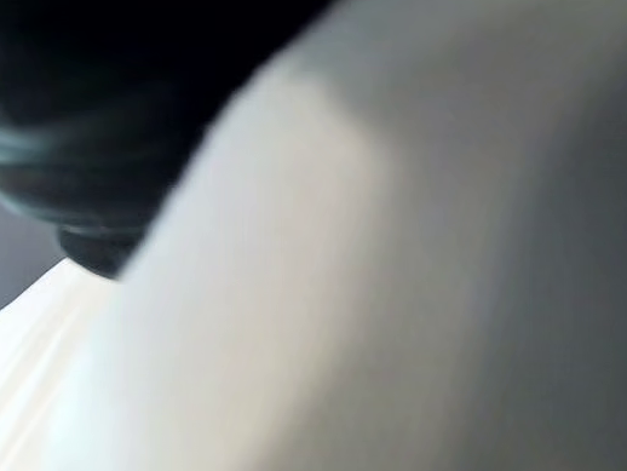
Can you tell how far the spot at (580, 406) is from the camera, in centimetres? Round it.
That's 7 cm.
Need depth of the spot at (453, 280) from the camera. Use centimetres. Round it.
Close to 8 cm.
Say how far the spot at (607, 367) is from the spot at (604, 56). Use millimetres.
Looks like 61 mm.
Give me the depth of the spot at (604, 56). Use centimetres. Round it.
Depth: 8 cm.
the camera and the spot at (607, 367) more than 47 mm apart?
yep
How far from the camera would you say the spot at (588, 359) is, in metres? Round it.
Somewhere near 0.07 m.
